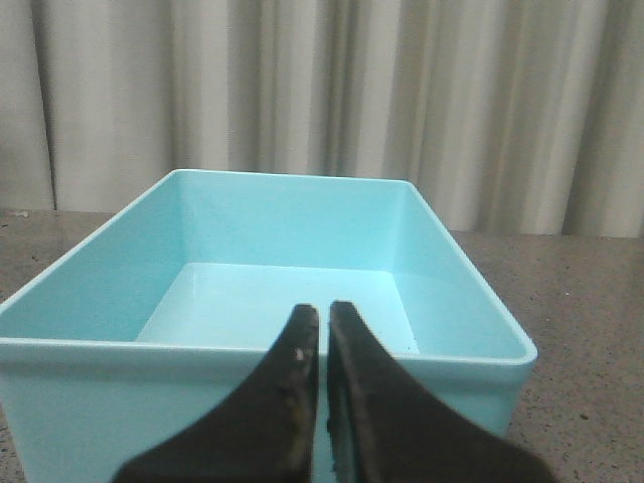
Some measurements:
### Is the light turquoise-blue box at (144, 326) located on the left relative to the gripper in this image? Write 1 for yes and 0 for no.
1

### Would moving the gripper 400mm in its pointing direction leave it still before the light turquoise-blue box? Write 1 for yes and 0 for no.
0

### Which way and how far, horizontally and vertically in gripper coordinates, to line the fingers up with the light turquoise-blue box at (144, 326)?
left by 139mm, then down by 146mm

